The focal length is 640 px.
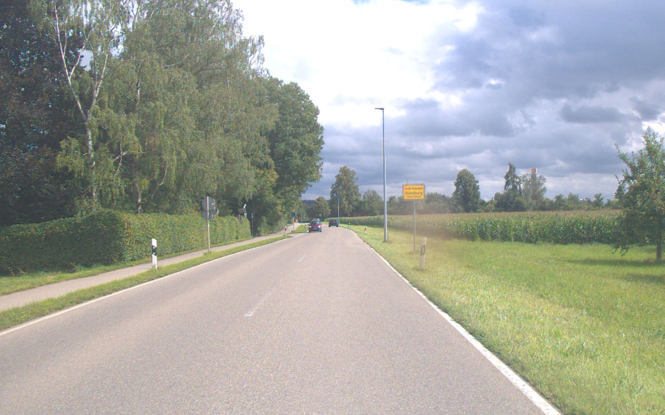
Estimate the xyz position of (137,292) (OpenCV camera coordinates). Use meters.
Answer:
(-4.10, 1.71, 13.60)

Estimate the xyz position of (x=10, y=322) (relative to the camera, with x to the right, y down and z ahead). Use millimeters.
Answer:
(-4803, 1632, 9685)

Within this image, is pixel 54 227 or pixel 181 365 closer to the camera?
pixel 181 365

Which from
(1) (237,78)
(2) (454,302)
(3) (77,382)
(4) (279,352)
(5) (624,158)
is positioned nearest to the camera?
(3) (77,382)

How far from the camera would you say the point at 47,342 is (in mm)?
7979

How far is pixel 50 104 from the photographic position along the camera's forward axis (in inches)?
1542

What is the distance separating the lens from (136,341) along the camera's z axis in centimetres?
802

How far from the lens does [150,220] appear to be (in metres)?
35.2

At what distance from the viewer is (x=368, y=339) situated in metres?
8.06

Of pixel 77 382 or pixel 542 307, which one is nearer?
pixel 77 382

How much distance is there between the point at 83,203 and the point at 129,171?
968 cm

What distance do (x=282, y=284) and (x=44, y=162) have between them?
74.1ft

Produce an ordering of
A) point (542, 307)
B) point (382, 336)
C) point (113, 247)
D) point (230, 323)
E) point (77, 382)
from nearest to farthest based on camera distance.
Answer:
point (77, 382) < point (382, 336) < point (230, 323) < point (542, 307) < point (113, 247)

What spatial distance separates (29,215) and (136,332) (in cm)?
3008

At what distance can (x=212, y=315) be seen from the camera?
32.6 ft

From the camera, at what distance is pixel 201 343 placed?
775 cm

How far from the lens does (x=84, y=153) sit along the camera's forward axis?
38.6 meters

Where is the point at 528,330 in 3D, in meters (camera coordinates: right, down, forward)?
(2.71, 1.63, 8.76)

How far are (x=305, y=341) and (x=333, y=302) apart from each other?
3.64m

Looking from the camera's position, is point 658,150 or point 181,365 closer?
point 181,365

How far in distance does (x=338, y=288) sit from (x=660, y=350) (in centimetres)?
700

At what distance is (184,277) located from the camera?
16.9 meters

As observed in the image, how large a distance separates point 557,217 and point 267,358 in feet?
143
